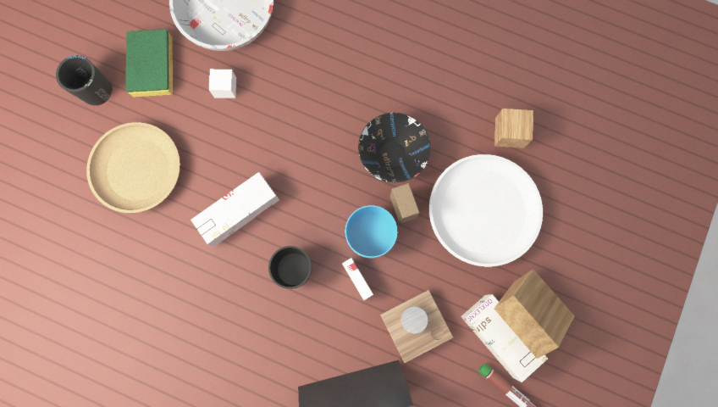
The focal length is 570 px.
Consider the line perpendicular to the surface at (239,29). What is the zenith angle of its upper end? 0 degrees.
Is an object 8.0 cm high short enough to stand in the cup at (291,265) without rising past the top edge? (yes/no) No.
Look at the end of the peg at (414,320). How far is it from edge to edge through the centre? 3.3 cm.
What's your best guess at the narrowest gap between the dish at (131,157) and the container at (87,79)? 4.8 cm.
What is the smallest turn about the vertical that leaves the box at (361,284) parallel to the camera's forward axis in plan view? 31 degrees.
